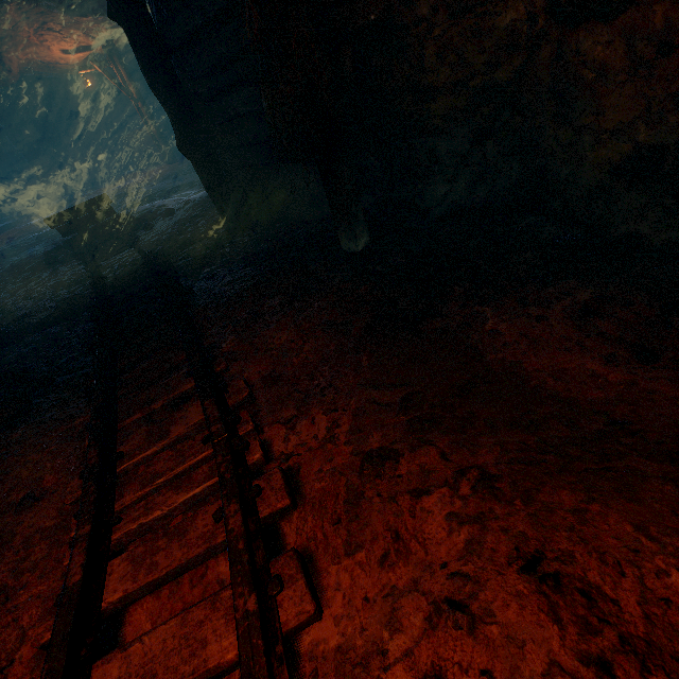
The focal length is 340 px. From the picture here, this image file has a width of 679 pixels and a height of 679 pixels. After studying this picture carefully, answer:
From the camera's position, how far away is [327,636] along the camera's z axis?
120 centimetres

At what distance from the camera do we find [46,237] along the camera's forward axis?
10062mm

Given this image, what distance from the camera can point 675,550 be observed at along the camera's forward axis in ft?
3.32

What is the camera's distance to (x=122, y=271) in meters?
4.98

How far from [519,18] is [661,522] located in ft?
9.50

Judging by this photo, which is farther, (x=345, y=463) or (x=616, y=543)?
(x=345, y=463)

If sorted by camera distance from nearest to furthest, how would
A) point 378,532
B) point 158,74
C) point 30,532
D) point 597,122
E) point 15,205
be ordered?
point 378,532 < point 30,532 < point 597,122 < point 158,74 < point 15,205

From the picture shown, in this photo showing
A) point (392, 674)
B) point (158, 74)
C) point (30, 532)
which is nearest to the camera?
point (392, 674)

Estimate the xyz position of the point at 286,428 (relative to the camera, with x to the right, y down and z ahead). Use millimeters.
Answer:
(-318, 536, 2055)

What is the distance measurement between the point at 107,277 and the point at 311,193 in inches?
128

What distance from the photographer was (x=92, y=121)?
20.8 meters

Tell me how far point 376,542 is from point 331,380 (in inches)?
41.9

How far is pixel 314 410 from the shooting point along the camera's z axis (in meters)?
2.12

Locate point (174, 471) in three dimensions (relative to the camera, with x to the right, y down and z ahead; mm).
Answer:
(-904, 724, 1860)

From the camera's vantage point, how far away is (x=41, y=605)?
1497 millimetres

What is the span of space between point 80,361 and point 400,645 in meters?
3.83

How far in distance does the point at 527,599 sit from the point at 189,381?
224 centimetres

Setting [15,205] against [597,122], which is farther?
[15,205]

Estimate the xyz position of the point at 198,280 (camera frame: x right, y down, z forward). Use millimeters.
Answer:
(-1706, -715, 4121)

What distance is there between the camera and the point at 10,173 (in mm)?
25484

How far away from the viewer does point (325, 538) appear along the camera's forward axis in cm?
150

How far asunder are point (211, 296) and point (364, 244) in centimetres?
165

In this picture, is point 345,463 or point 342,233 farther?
point 342,233
